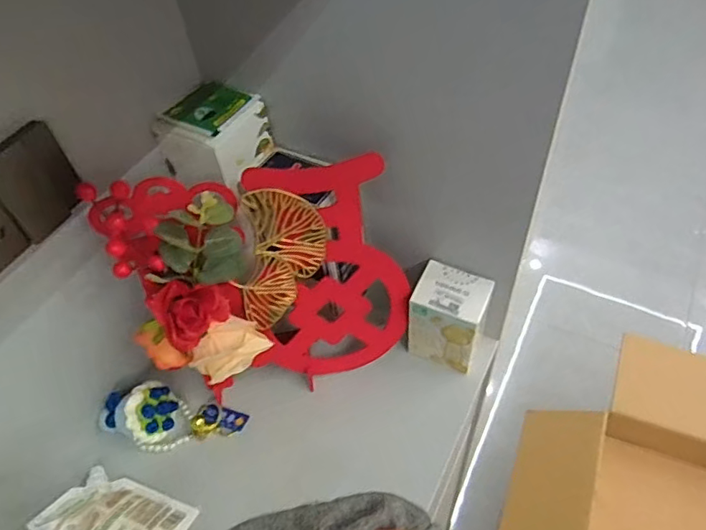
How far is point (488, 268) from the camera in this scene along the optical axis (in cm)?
50.8

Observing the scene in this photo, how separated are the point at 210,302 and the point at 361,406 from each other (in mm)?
244

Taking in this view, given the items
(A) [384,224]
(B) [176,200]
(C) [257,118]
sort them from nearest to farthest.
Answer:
(B) [176,200] → (C) [257,118] → (A) [384,224]

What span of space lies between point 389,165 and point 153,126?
0.716 feet

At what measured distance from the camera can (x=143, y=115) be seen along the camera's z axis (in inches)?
18.38

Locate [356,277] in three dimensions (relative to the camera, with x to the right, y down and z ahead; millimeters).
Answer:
(4, 12, 508)

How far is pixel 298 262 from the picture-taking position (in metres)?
0.481

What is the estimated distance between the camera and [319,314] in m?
0.532

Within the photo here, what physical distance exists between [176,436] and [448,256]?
1.079ft

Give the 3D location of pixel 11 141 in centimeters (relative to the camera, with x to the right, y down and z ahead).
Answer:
(-23.1, -8.3, 36.0)

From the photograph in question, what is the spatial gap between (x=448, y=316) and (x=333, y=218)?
14.0 centimetres

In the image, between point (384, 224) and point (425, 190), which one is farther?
point (384, 224)

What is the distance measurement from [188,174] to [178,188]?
88mm

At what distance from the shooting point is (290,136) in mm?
515

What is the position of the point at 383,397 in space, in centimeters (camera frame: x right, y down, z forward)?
(3.5, 15.3, 61.7)

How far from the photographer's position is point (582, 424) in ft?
3.935

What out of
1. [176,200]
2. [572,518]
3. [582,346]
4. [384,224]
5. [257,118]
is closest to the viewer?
[176,200]

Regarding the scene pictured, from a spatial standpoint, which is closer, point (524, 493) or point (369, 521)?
point (369, 521)

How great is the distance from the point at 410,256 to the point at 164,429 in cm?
30.3

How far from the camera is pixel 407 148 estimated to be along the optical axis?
1.596 feet

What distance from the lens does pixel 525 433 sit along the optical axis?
4.148 feet

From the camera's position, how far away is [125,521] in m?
0.461
